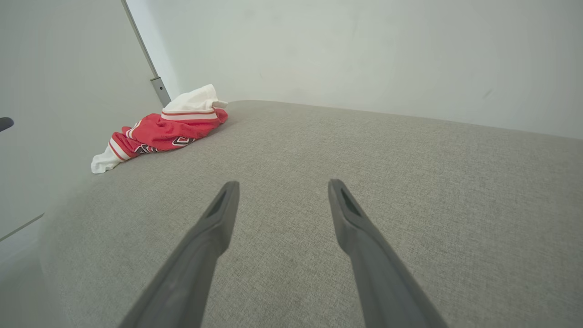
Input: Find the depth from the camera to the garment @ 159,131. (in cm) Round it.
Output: 38 cm.
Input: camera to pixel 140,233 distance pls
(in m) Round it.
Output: 0.25 m.
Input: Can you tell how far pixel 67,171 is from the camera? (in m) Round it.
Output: 0.81 m.
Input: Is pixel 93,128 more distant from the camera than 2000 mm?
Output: No.
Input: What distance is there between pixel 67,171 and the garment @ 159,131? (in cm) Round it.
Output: 77 cm.
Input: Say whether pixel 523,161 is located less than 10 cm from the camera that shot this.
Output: No.
